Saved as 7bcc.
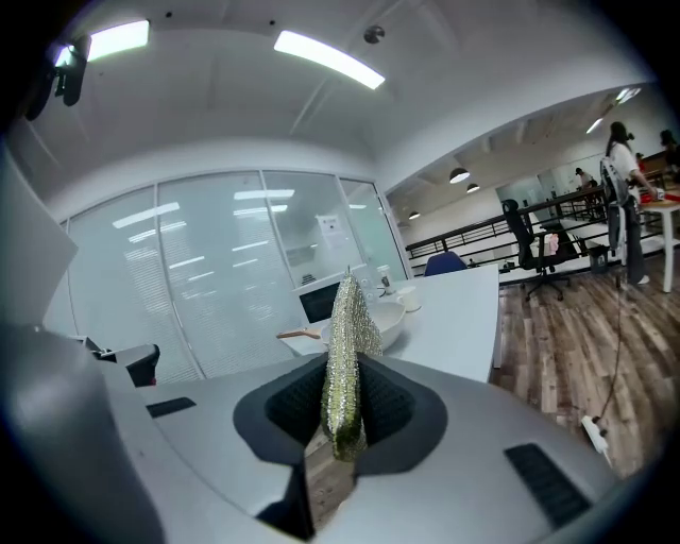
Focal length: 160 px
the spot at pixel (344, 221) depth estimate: 2.12 m
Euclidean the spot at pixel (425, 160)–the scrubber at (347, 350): 3.04 m
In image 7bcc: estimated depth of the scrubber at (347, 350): 0.09 m
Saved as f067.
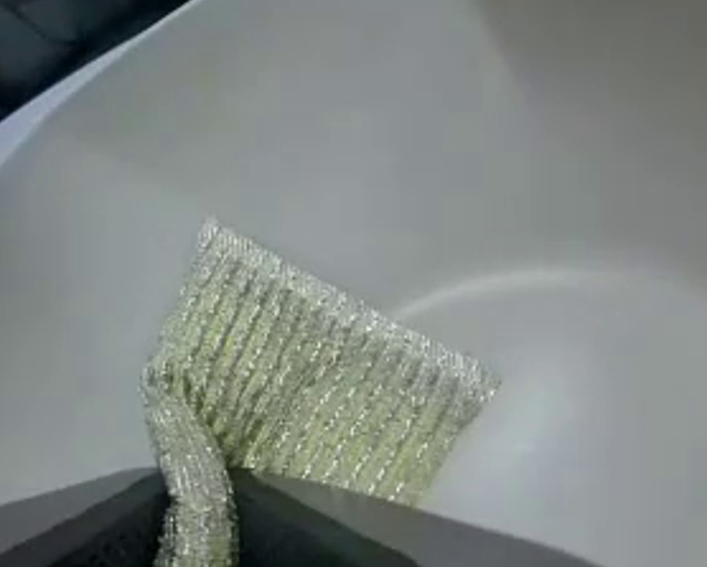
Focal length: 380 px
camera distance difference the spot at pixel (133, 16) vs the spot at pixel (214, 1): 0.09 m
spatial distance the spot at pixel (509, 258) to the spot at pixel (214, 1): 0.11 m
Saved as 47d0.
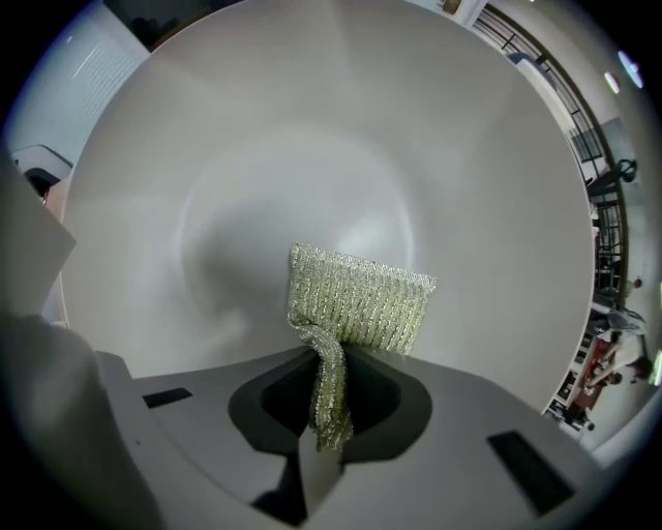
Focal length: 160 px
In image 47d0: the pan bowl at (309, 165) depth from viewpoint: 0.10 m
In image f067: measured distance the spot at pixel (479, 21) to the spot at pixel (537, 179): 0.05 m
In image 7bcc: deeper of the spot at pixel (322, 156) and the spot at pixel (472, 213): the spot at pixel (472, 213)
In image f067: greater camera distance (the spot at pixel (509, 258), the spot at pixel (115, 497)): the spot at pixel (509, 258)
